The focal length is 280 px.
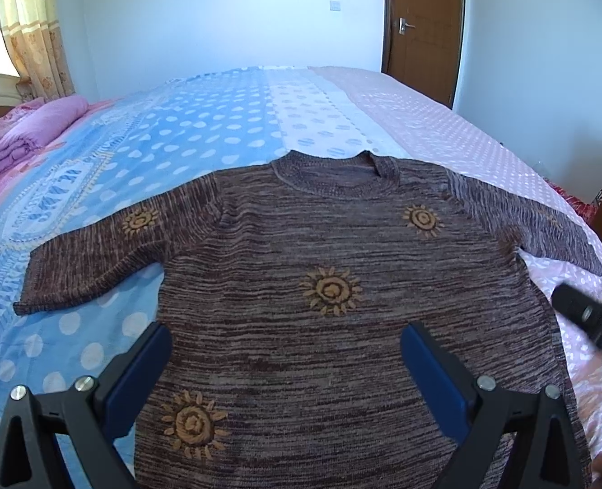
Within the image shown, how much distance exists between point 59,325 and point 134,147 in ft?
1.397

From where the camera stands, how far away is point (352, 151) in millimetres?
433

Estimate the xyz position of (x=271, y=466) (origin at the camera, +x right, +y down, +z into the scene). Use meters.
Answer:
(-0.017, 0.143, 0.135)

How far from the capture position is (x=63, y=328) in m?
0.191

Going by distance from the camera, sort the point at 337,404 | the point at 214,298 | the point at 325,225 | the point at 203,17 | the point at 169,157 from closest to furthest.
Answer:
the point at 337,404 → the point at 214,298 → the point at 325,225 → the point at 169,157 → the point at 203,17

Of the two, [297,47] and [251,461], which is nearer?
[251,461]

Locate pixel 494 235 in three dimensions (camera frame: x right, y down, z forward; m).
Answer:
(0.242, -0.012, 0.283)

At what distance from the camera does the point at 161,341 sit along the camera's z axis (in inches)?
3.56

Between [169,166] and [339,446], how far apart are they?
1.490 ft

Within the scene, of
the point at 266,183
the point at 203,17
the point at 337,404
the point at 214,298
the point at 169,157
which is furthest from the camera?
the point at 203,17

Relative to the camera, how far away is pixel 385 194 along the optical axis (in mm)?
339

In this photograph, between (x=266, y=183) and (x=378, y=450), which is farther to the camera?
(x=266, y=183)

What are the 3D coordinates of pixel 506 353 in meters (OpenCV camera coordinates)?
(0.185, 0.096, 0.181)

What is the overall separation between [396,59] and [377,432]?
246.3cm

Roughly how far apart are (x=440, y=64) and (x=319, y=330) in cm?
265.7

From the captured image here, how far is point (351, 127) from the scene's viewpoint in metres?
0.514

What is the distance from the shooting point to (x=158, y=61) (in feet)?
4.917

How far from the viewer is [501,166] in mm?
441

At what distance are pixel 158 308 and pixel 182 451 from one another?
0.413 feet

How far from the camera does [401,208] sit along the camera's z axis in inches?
12.49

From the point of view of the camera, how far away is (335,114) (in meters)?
0.566

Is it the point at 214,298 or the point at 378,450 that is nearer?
the point at 378,450

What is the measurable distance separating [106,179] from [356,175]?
0.428 m
